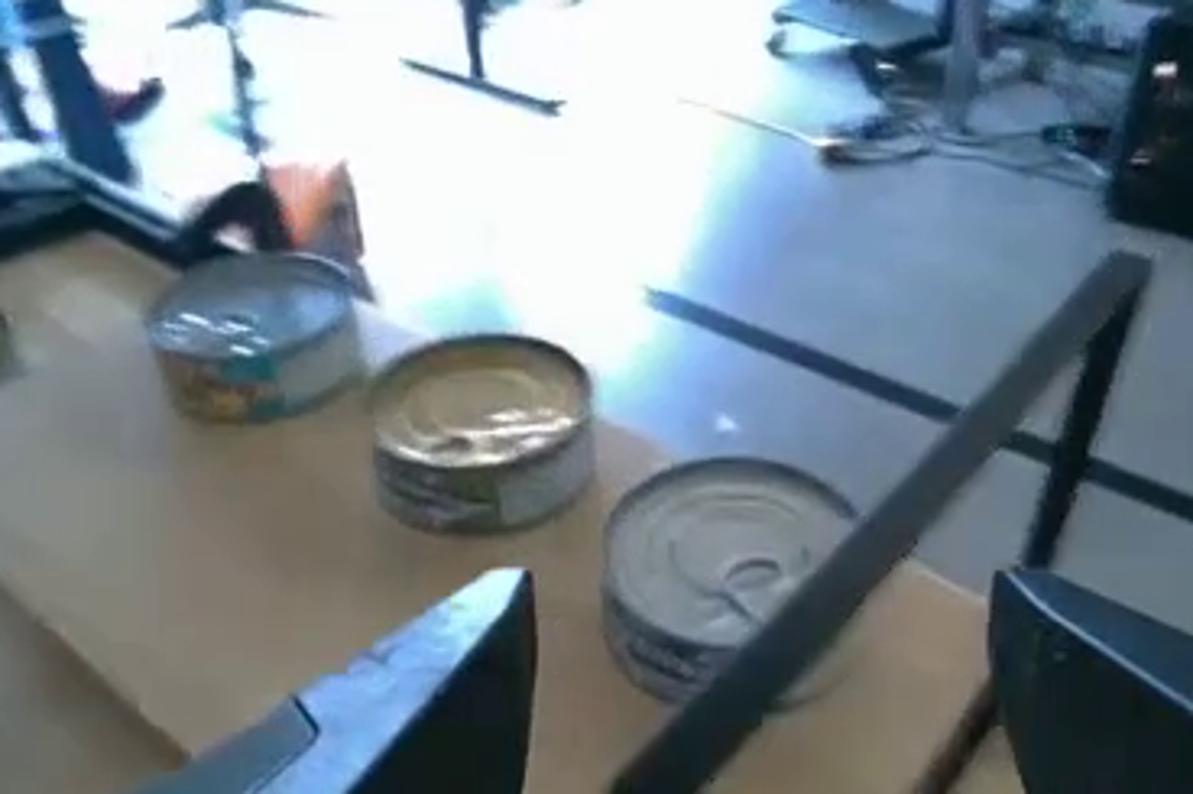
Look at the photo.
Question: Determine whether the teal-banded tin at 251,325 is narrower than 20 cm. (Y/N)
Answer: Y

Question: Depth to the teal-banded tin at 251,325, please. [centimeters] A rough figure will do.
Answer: 43 cm

